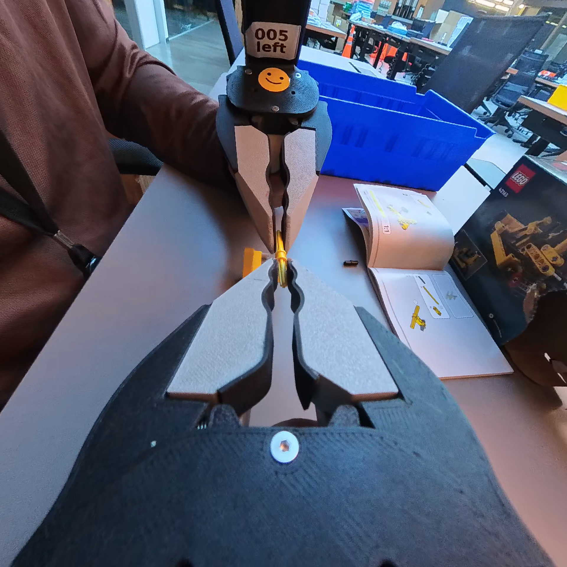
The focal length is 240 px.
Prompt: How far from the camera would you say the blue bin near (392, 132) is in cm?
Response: 33.3 cm

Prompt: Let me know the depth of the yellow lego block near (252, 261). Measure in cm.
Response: 22.2 cm

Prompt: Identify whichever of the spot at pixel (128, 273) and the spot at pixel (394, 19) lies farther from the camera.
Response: The spot at pixel (394, 19)

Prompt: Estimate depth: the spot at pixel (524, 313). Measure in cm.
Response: 20.9 cm

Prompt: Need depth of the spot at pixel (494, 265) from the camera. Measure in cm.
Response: 24.3 cm

